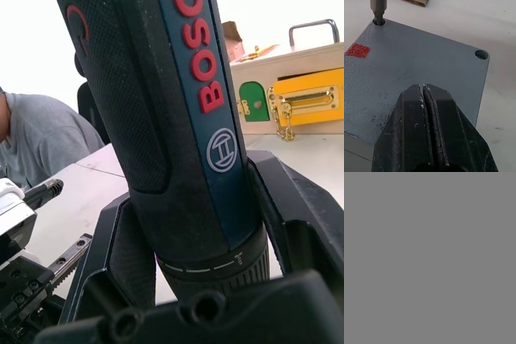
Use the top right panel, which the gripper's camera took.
Query: I'm trying to tell which is farther from the camera, the point at (385, 48) or the point at (442, 115).
A. the point at (385, 48)
B. the point at (442, 115)
Result: A
Query: In the actual world, the lid at (406, 74) is how far from the point at (375, 28)?
A. 15 centimetres
B. 4 centimetres
C. 6 centimetres
D. 10 centimetres
Result: B
Query: Report the depth value at the lid at (406, 74).
A. 11 centimetres
B. 18 centimetres
C. 5 centimetres
D. 7 centimetres
Result: A
Query: The point at (378, 94) — depth?
A. 10 centimetres
B. 22 centimetres
Result: A
Query: What's the z-distance of the point at (428, 50) from the camera?
A. 13 centimetres
B. 24 centimetres
C. 4 centimetres
D. 7 centimetres
Result: A
